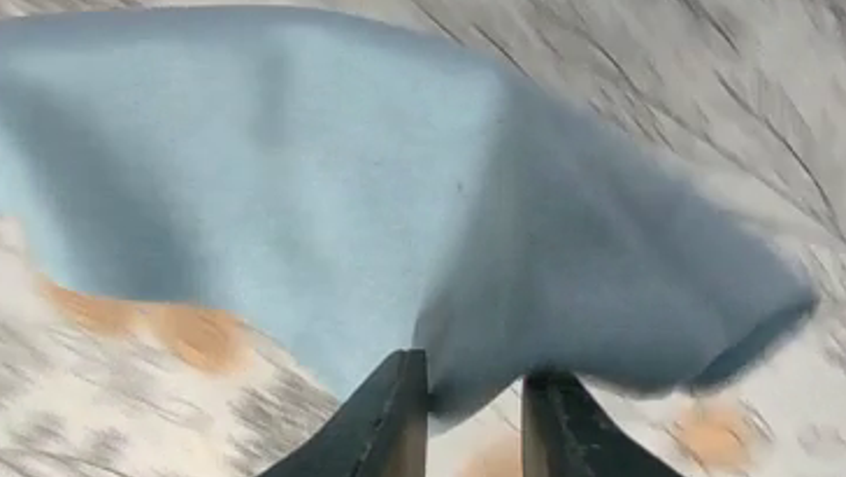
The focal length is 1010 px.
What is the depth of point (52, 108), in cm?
13.8
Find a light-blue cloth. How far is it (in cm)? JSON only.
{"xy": [273, 164], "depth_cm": 14.6}
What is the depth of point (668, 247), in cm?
13.7
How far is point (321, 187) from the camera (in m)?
0.146
